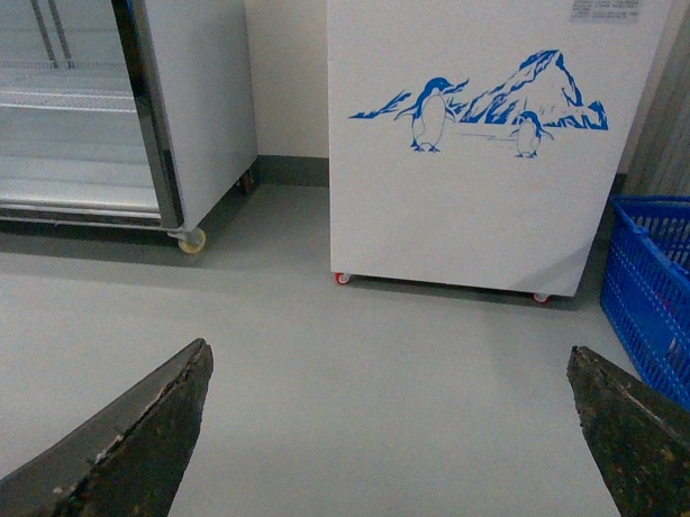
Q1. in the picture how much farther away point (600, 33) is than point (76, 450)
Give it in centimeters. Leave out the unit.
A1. 57.4

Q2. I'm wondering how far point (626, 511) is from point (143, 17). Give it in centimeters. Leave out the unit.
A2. 89.0

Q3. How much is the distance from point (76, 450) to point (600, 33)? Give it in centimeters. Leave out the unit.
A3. 78.7

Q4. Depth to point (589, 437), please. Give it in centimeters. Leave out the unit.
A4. 9.1

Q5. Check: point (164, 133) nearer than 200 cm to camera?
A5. Yes.

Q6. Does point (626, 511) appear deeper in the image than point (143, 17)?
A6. No.

